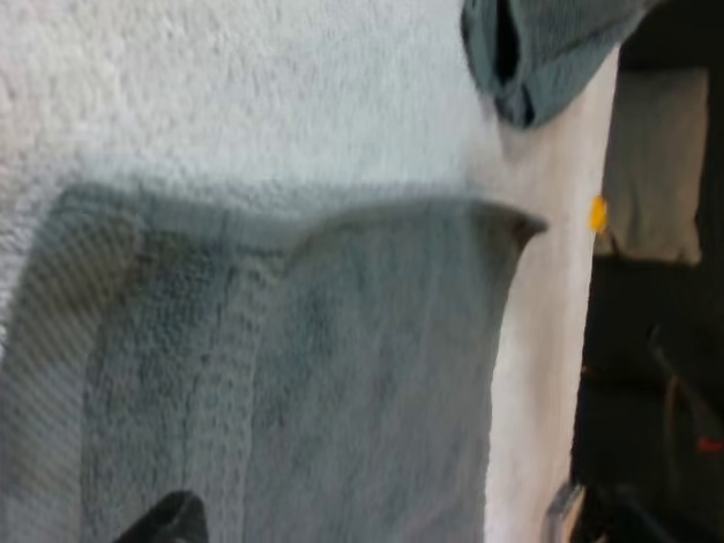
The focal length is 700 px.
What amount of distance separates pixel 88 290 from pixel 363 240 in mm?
74

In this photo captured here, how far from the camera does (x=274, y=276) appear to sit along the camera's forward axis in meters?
0.12

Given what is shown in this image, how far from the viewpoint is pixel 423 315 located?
0.19m

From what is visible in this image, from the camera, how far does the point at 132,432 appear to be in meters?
0.10

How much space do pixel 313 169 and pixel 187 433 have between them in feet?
0.39

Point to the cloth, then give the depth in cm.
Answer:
[292, 374], 13.8 cm

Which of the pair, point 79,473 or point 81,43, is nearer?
point 79,473

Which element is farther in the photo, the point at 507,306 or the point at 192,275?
the point at 507,306

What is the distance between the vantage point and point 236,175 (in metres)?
0.18

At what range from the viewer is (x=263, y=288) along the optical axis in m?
0.12

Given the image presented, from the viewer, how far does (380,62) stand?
240mm

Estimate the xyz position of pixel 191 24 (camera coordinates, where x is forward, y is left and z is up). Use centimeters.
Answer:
(15.9, 3.8, 5.5)

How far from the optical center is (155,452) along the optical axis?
0.343 feet

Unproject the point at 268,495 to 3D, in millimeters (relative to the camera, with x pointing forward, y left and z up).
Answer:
(135, 18, -43)

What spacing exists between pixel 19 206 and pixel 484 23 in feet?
0.75

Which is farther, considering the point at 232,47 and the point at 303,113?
the point at 303,113

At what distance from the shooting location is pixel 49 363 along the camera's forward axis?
8.7 centimetres
